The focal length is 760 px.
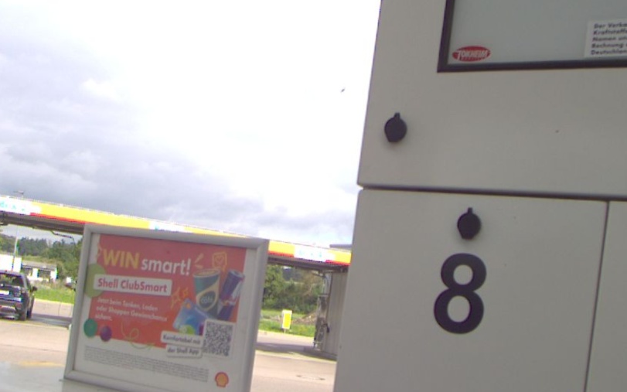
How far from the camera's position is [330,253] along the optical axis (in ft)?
85.3

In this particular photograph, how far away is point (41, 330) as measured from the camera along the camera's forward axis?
858 inches

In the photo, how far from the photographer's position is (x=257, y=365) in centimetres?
2179

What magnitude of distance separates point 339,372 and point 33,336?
9.02 m

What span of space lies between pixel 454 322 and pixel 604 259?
5.12 metres

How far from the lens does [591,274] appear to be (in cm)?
2470

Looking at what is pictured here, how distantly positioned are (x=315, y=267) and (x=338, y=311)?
1864 millimetres

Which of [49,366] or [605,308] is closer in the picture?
[49,366]

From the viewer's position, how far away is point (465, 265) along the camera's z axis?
1037 inches

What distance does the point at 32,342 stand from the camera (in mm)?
18043

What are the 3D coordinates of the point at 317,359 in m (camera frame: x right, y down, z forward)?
(0.15, 5.46, 25.94)

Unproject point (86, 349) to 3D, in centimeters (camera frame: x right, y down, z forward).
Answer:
(-567, 367, 1845)

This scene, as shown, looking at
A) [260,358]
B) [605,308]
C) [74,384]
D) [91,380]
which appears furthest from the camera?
[605,308]

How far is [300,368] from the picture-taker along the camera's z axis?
73.6ft

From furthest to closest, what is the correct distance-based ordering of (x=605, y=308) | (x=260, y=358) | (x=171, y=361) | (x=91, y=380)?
(x=605, y=308) > (x=260, y=358) > (x=171, y=361) > (x=91, y=380)

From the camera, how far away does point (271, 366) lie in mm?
21765

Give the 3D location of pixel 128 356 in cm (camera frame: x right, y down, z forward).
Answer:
(-453, 377, 1814)

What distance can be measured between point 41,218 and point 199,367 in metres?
11.3

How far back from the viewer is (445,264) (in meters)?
27.1

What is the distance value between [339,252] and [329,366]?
3.85 metres

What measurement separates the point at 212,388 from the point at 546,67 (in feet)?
47.2

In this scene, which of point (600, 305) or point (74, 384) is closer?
point (74, 384)

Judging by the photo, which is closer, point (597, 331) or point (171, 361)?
point (171, 361)
